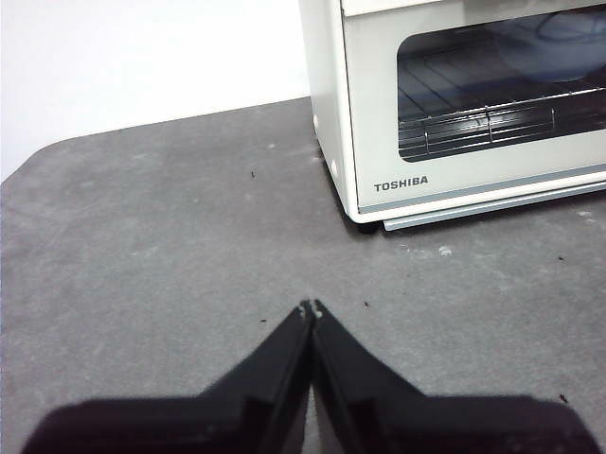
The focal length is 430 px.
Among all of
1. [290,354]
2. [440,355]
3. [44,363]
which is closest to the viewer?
[290,354]

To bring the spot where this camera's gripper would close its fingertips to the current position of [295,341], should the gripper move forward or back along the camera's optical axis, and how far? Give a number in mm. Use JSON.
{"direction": "back", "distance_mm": 23}

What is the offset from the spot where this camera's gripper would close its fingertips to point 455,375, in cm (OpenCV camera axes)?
(8.0, 5.3, 11.8)

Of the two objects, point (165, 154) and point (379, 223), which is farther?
point (165, 154)

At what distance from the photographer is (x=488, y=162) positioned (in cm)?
32.3

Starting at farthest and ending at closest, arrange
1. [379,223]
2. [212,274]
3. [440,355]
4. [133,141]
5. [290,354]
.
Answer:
[133,141] > [379,223] > [212,274] > [440,355] > [290,354]

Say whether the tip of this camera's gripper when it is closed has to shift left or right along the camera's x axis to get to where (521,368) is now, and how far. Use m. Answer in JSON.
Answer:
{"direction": "right", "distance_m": 0.116}

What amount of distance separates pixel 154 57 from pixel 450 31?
0.514 metres

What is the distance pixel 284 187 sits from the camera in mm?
460

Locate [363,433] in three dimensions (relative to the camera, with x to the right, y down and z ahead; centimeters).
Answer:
(0.7, 2.9, 6.1)

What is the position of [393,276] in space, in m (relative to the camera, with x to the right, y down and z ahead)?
(0.061, 0.036, 0.317)

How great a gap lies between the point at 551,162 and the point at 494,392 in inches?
7.48

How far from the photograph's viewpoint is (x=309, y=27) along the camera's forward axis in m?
0.367

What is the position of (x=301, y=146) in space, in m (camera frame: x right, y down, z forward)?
(-0.011, -0.104, 0.550)

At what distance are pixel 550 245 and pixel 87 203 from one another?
0.463 meters

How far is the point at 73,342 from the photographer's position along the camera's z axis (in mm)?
304

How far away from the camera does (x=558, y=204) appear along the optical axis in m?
0.365

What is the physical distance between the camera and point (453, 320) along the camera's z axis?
27.5cm

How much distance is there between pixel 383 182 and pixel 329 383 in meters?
0.248

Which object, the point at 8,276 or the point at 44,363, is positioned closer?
the point at 44,363

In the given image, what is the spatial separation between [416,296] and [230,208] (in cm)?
21.9

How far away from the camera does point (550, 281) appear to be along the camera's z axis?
29.3 centimetres

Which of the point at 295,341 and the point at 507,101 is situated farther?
the point at 507,101

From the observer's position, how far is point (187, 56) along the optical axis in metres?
0.655

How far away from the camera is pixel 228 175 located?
0.504 meters

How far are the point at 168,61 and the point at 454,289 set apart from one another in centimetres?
56.0

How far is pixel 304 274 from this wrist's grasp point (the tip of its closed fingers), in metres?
0.210
